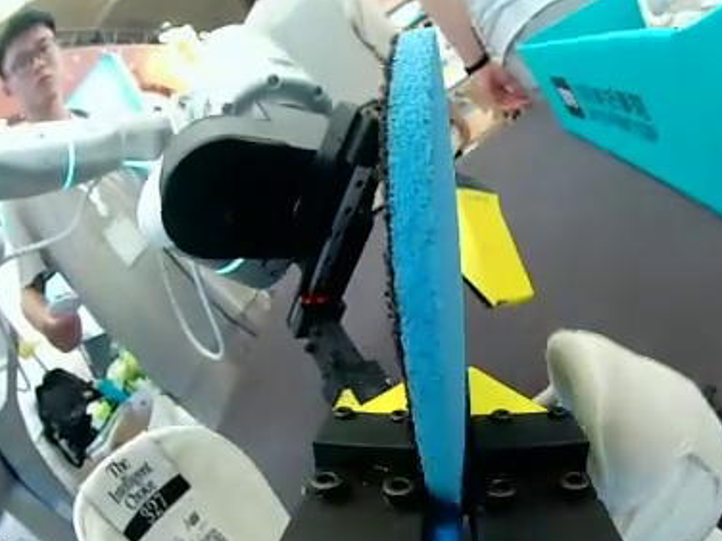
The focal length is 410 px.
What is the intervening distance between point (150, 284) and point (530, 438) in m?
0.900

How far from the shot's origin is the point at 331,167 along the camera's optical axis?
0.177 metres

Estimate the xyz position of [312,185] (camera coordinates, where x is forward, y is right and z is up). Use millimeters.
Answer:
(187, -24, 39)

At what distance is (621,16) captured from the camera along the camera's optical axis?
1.284 ft

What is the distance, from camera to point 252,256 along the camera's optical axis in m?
0.199

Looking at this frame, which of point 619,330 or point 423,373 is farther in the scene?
point 619,330

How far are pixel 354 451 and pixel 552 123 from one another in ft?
2.013

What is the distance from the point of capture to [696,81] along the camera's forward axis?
0.474 ft

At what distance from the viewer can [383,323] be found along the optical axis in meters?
0.453

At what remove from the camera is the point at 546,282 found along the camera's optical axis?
0.985 ft

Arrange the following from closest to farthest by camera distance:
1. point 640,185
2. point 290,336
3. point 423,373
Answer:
1. point 423,373
2. point 640,185
3. point 290,336

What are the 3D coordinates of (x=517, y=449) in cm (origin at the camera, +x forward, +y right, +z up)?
(7.0, 2.8, -3.6)

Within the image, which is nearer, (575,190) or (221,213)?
(221,213)

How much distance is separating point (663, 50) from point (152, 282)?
0.935m

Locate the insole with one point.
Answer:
(425, 231)

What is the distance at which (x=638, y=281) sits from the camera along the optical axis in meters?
0.225

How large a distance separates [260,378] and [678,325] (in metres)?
0.553

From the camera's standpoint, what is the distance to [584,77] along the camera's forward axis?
29.4 cm
